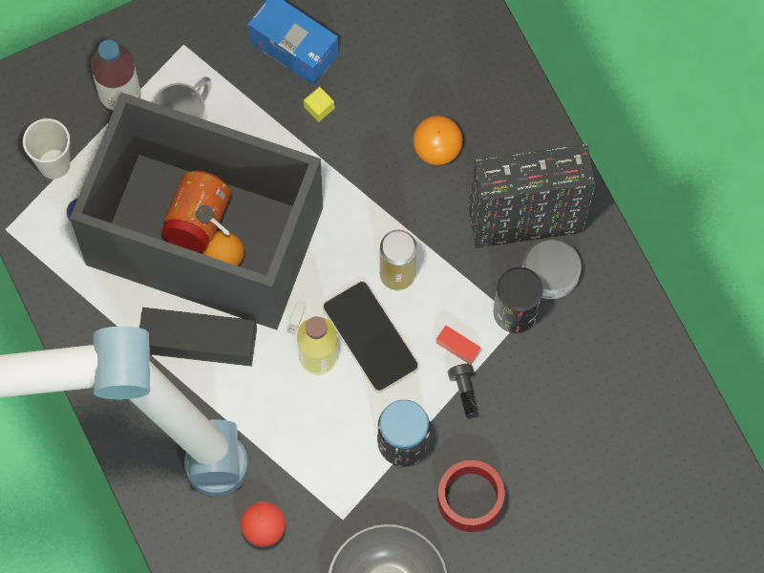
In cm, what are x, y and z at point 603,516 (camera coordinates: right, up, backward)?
(31.7, -33.0, -369.9)

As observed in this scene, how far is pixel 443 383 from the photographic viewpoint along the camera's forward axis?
3753 mm

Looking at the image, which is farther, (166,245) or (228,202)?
(228,202)

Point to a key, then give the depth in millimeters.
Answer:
(208,217), 3700 millimeters

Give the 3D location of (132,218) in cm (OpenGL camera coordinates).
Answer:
(-37.0, 10.1, -382.1)

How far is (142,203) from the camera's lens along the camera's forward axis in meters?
3.827

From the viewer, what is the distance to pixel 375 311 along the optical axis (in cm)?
377.6

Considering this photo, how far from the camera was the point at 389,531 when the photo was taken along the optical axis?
3653mm

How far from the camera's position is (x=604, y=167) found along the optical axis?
476.6 centimetres

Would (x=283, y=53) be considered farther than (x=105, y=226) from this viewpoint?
Yes

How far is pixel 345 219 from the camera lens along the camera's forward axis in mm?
3826

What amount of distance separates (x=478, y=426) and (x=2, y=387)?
2.746 ft

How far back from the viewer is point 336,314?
3774 millimetres

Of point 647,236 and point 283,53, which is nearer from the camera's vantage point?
point 283,53

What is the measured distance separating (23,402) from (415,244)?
1.207m

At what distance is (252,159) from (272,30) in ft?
0.818

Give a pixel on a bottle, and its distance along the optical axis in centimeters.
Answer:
(114, 74), 373.8 centimeters

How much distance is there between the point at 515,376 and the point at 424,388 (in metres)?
0.134

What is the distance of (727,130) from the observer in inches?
188.52
